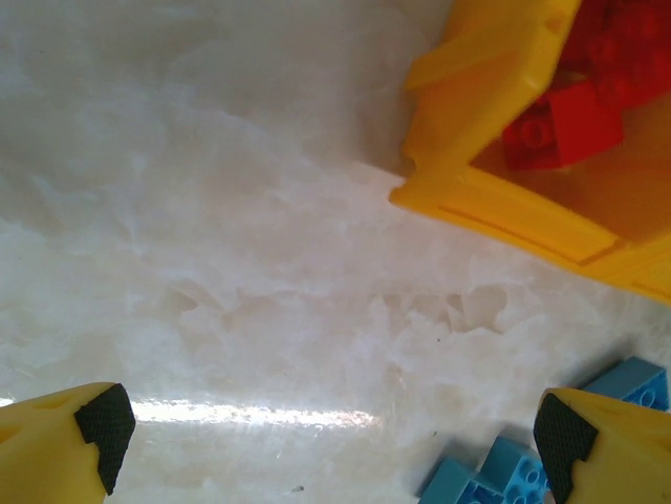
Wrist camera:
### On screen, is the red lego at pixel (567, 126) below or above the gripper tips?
Above.

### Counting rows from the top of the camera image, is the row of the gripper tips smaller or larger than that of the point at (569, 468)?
Smaller.

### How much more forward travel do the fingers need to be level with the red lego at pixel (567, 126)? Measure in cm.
11.5 cm.

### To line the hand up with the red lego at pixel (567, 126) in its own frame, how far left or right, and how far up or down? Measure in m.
Right 0.102 m and up 0.044 m.

